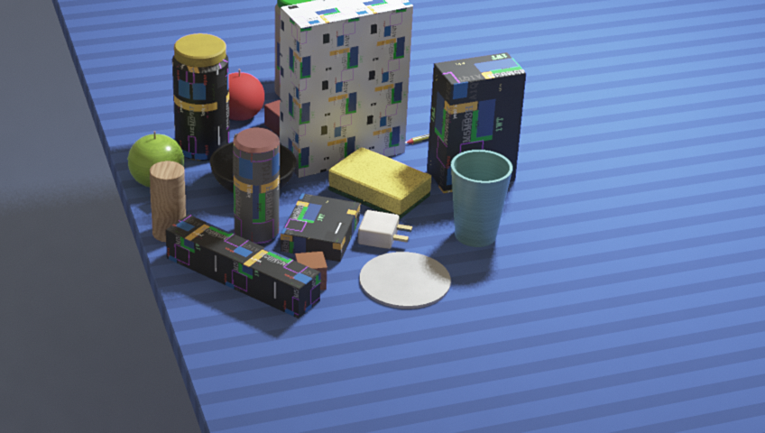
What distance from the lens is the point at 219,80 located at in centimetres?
200.0

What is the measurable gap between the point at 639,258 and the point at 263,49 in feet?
2.232

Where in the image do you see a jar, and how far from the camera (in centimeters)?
(200, 95), 199.9 centimeters

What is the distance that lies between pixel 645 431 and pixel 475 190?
364 millimetres

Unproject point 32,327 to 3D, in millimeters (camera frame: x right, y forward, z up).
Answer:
(-629, 2911, -200)

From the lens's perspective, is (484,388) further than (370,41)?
No

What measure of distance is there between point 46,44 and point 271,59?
1642mm

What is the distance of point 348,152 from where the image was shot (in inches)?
80.74

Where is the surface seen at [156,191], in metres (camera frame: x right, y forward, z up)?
(-0.261, 1.871, 0.029)

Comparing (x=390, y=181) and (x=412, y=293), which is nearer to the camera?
(x=412, y=293)

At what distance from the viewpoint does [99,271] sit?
3060mm

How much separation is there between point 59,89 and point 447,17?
4.774 ft

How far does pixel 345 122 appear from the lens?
2.024 meters

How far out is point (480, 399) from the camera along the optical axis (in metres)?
1.695

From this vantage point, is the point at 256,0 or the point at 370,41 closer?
the point at 370,41

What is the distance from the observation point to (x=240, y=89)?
6.915ft

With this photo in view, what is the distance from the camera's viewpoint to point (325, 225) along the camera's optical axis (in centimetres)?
190.2

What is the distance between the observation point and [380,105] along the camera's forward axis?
2.036 m
